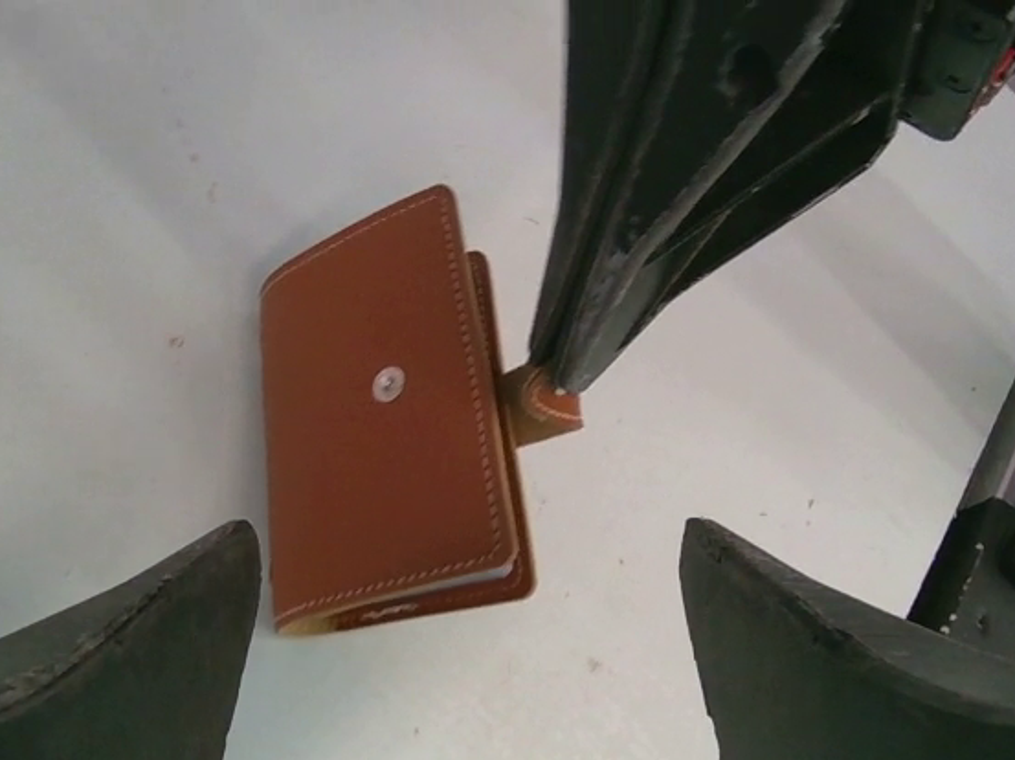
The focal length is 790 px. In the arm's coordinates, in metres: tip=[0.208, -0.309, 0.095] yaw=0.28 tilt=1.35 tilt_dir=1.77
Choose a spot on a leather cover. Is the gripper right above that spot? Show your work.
Leather cover: at (395, 491)
Going straight down, the gripper lands at: (413, 588)
Offset right in the picture ~ -0.006 m
Offset up in the picture ~ 0.023 m
Picture right, in the arm's axes = (cos(yaw), sin(yaw)) = (cos(0.28), sin(0.28)) = (0.961, 0.276)
Picture up, in the arm's axes = (-sin(yaw), cos(yaw)) = (-0.276, 0.961)
Move = offset right * picture right + offset up * picture up = -0.006 * (0.961, 0.276) + 0.023 * (-0.276, 0.961) = (-0.012, 0.020) m
Goal = tip + move = (0.208, -0.309) + (-0.012, 0.020) = (0.196, -0.289) m
Distance to move = sqrt((-0.012)**2 + 0.020**2) = 0.023 m
Lined up (within 0.02 m)? 0.023 >= 0.02, so no
